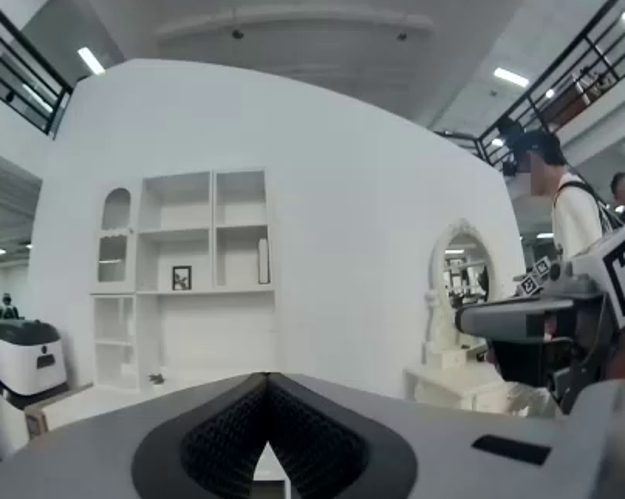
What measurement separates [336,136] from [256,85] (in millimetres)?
805

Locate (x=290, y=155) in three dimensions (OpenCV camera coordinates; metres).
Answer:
(-0.136, -0.631, 1.497)

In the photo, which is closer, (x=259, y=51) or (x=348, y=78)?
(x=259, y=51)

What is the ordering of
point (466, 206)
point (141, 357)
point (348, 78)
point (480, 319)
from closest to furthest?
point (480, 319)
point (141, 357)
point (466, 206)
point (348, 78)

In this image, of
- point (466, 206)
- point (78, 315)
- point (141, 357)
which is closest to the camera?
point (141, 357)

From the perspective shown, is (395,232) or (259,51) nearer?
(395,232)

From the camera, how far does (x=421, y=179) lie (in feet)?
5.331

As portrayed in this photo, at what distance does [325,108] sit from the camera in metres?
1.657

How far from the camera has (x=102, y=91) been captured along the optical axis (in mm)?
1511

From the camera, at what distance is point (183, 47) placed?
8.338ft

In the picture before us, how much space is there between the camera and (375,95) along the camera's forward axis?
10.992ft

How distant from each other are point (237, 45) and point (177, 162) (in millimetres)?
2642

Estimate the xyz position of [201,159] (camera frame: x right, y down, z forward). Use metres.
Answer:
(-0.728, -0.620, 1.406)

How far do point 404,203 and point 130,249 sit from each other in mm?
1673

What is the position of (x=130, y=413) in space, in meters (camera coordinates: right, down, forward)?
(-0.055, 0.053, 0.050)

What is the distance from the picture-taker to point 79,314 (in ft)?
3.502

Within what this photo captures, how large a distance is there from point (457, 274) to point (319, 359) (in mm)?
1027

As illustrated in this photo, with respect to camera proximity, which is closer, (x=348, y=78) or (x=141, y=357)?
(x=141, y=357)

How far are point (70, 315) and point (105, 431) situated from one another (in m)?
1.934

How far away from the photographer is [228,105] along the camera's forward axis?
1547mm

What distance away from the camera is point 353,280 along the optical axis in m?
1.373

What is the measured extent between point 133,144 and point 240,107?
2.894ft

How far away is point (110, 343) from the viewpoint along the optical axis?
856 millimetres
